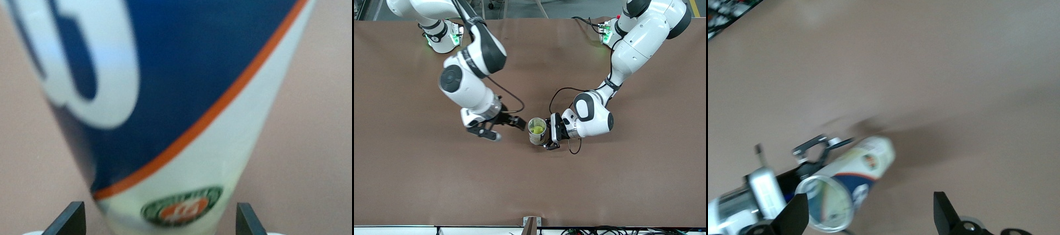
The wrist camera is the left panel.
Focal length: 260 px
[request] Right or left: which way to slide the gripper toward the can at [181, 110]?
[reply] right
